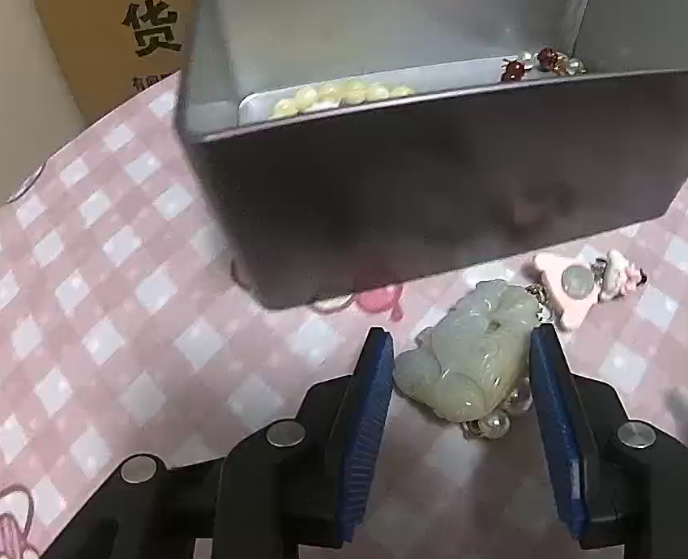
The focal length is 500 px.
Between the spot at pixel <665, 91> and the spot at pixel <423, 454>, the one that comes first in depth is the spot at pixel <665, 91>.
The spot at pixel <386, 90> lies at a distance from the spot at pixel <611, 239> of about 9.7 cm.
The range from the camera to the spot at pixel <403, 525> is 11.4 cm.
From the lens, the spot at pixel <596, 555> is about 10.3 cm away.
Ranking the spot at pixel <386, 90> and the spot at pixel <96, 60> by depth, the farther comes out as the spot at pixel <96, 60>.
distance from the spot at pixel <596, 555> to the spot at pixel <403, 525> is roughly 5.0 cm
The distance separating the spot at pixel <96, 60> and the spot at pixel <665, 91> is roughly 92.2 cm.
